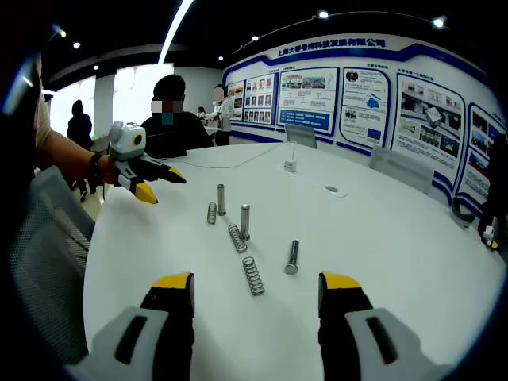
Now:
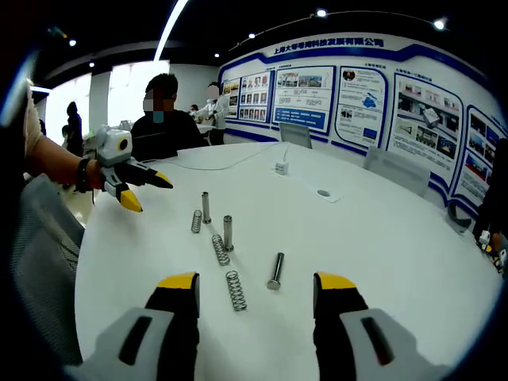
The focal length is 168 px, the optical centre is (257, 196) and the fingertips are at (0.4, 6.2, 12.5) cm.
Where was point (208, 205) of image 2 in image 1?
[223, 197]
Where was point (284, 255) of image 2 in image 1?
[299, 243]
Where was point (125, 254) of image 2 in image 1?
[137, 245]
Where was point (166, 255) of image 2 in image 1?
[181, 245]
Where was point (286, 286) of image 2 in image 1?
[302, 272]
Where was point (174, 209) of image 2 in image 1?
[187, 203]
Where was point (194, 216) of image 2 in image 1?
[208, 208]
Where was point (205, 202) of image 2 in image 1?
[220, 194]
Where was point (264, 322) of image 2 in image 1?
[278, 310]
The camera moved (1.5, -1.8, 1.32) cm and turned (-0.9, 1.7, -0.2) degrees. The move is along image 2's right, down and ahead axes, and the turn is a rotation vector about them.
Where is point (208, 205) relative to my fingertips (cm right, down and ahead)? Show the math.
Same point in image 1: (223, 197)
Lens distortion: too large to triangulate
Depth ≈ 28.0 cm
Right of the camera ≈ -8.4 cm
Down from the camera ≈ 1.7 cm
Offset = (right, down, depth) - fingertips = (-8.4, 1.7, 28.0) - (0.4, 6.2, 12.5) = (-8.8, -4.5, 15.5) cm
Is that point where the fingertips would close? no
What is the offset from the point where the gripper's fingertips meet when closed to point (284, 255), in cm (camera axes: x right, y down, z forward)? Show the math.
Same point in image 1: (299, 243)
Lens distortion: small
Without the rotation = (299, 243) rotated by (0.9, -1.7, 0.2) degrees = (293, 240)
Shift in y = 240 - 255 = -15 px
Pixels from centre = 240 - 196 = 44 px
Depth = (focal length × move down - pixels from centre × move ahead) / shift = (168 × (-1.8) - 44 × 1.32) / (-15) = (-302.4 - 58.08) / (-15) = -360.48 / (-15) = 24.0 cm
Right of the camera ≈ 4.2 cm
Down from the camera ≈ 9.0 cm
Offset = (right, down, depth) - fingertips = (4.2, 9.0, 24.0) - (0.4, 6.2, 12.5) = (3.8, 2.8, 11.5) cm
Is that point where the fingertips would close? no
